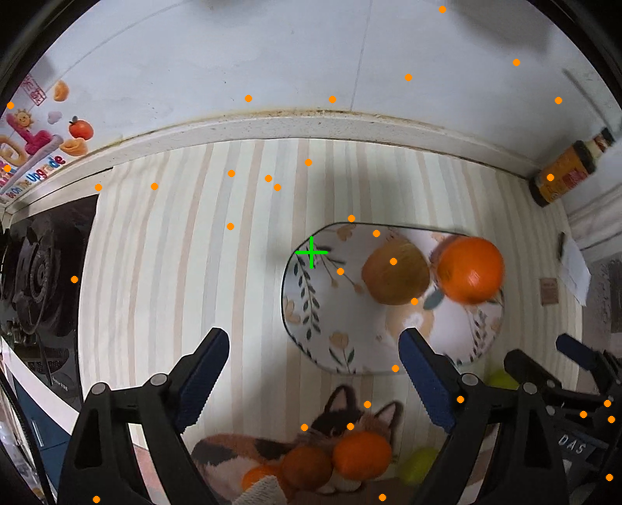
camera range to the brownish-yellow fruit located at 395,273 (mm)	201
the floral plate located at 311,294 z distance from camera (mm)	249
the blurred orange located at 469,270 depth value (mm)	195
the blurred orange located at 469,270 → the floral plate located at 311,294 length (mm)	164
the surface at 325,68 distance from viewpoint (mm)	202
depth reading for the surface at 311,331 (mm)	237
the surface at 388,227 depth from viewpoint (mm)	250
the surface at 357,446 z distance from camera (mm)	186
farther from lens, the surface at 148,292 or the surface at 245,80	surface at 148,292
